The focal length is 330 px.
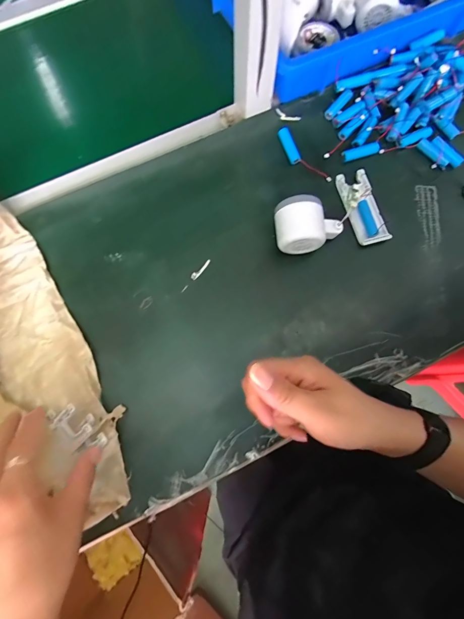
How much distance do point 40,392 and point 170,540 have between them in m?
0.396

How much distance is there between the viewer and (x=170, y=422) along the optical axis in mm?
389

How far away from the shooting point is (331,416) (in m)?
0.238

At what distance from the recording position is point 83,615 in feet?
3.009

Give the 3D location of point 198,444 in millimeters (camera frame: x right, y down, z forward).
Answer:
(-39, 158, 381)

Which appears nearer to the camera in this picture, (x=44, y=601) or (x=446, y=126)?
(x=44, y=601)

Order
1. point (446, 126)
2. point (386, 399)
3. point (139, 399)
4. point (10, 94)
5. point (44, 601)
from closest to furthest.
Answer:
point (44, 601) < point (386, 399) < point (139, 399) < point (446, 126) < point (10, 94)

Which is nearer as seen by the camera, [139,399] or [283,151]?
[139,399]

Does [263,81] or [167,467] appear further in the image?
[263,81]

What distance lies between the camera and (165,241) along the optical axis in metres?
0.431

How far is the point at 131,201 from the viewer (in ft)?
1.473

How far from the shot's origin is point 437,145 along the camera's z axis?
44.7cm

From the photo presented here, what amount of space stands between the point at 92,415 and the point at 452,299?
1.490 feet

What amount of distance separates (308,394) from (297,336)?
0.514 ft

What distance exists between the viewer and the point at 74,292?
1.357 feet

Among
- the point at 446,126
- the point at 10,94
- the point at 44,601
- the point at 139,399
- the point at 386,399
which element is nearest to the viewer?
the point at 44,601

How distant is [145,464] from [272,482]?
0.669 feet

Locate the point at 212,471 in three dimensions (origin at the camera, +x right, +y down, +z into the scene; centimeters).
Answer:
(-2.2, 18.2, 36.6)

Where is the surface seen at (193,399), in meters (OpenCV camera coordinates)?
(-0.047, 0.110, 0.402)

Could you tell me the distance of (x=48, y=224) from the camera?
433mm

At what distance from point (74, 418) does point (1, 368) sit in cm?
11.7

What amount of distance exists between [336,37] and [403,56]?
0.112 meters

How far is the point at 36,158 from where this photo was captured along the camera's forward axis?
0.949m
